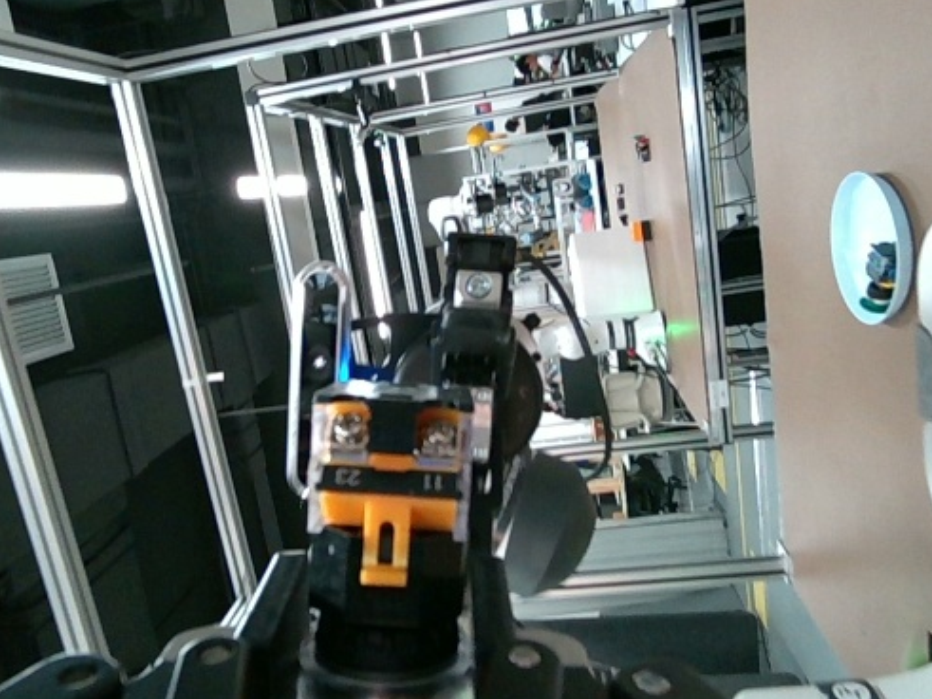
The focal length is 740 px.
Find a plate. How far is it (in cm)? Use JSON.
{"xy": [868, 228], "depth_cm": 86.2}
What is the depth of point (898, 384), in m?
0.871
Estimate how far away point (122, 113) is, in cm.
144.0
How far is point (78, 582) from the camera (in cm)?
109.8
